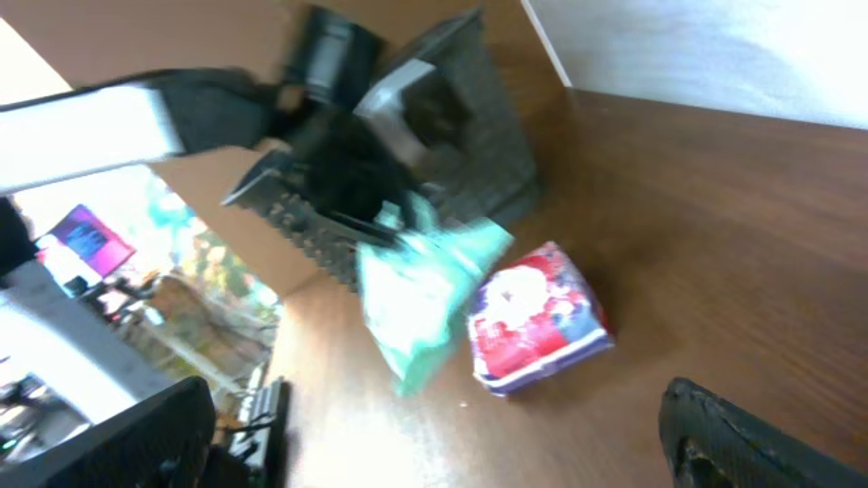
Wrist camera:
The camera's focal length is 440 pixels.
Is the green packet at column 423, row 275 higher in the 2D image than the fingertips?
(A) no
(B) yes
(B) yes
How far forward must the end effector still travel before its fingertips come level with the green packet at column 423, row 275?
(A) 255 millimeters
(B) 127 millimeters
(B) 127 millimeters
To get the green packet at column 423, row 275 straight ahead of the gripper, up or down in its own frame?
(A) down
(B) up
(A) down
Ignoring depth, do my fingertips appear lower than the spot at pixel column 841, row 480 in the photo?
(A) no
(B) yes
(A) no
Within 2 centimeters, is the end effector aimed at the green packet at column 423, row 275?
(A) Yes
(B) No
(B) No
